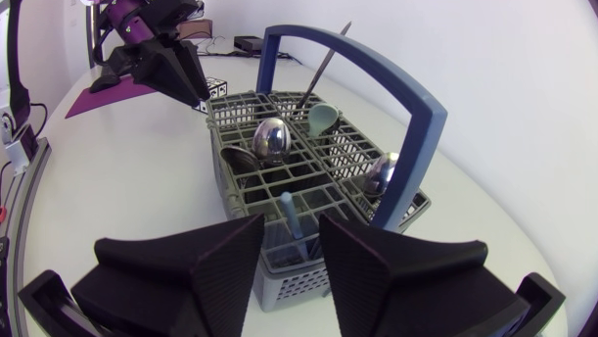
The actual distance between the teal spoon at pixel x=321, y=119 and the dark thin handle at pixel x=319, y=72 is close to 0.060 m.
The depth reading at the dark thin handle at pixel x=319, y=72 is 0.213 m.
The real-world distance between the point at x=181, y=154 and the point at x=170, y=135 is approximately 0.069 m.
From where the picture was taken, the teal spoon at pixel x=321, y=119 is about 0.188 m away.
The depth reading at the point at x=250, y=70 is 0.715 m.
